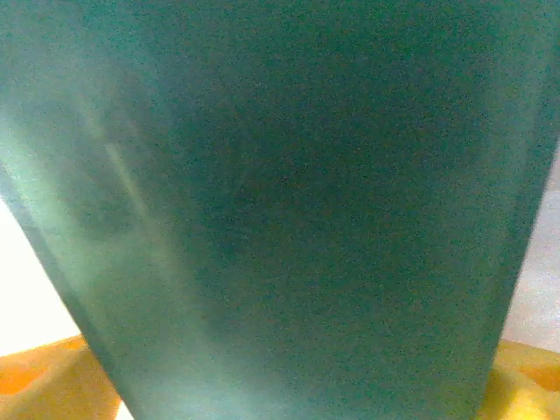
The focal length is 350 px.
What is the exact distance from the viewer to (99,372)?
3.03 inches

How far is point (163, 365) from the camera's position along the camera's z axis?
6.9 cm

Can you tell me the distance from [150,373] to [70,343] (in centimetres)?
2.4

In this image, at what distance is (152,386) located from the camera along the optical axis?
7.1cm

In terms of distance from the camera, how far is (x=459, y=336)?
6.5 centimetres

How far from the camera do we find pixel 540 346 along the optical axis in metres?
0.090

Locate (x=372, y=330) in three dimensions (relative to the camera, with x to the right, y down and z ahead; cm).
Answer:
(1.7, 2.1, 6.3)

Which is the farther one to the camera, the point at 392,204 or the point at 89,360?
the point at 89,360

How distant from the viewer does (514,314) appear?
0.277 feet

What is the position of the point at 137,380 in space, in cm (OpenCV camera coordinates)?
(-3.0, 3.5, 7.1)

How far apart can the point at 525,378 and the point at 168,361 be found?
0.227 ft

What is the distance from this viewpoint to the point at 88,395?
0.242ft

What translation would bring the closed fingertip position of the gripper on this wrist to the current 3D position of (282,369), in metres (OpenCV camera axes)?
(0.000, -0.004, -0.025)

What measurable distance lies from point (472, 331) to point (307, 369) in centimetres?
3.3

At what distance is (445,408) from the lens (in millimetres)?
74

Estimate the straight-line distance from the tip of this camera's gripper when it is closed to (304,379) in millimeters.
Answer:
25

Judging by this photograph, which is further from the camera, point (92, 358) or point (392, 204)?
point (92, 358)

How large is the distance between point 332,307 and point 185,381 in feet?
0.115

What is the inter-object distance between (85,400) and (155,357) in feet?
0.067

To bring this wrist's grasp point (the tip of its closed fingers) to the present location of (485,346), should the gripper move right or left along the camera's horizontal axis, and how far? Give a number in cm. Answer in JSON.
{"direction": "right", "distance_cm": 4.0}

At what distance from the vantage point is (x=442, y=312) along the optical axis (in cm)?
6.2

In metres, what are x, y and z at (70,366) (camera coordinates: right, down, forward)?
(-0.042, 0.031, 0.069)

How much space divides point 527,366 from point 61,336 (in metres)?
0.118
